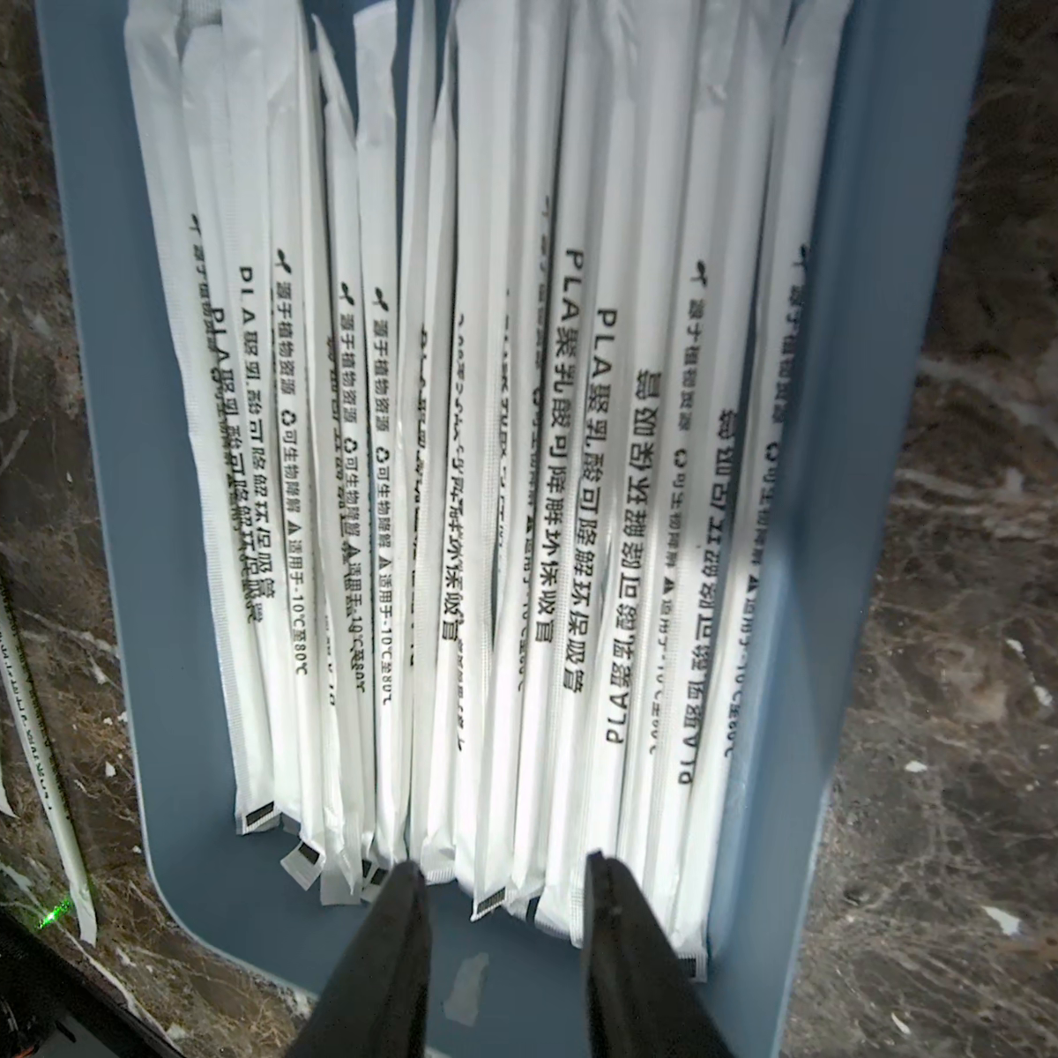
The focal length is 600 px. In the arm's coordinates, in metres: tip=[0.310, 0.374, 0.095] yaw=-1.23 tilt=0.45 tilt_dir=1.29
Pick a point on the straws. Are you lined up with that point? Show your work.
Straws: at (488, 457)
Where the gripper would land: (603, 690)
Gap right in the image: about -0.031 m
Gap up in the image: about 0.058 m
Image right, in the arm's axes = (cos(yaw), sin(yaw)) = (cos(-1.23), sin(-1.23)) = (0.334, -0.942)
Image up, in the arm's axes = (-sin(yaw), cos(yaw)) = (0.942, 0.334)
Move = gap right * image right + gap up * image up = -0.031 * (0.334, -0.942) + 0.058 * (0.942, 0.334) = (0.044, 0.049) m
New position = tip + move = (0.310, 0.374) + (0.044, 0.049) = (0.354, 0.423) m
Distance to move = sqrt(0.044^2 + 0.049^2) = 0.066 m
Lined up (within 0.02 m)? 0.066 >= 0.02, so no
